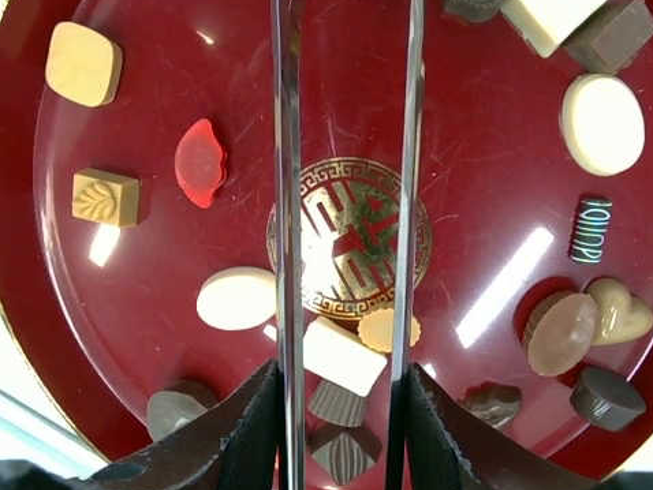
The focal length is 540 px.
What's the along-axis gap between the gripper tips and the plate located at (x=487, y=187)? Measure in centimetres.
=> 9.4 centimetres
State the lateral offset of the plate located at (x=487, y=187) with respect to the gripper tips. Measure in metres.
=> 0.057 metres to the right
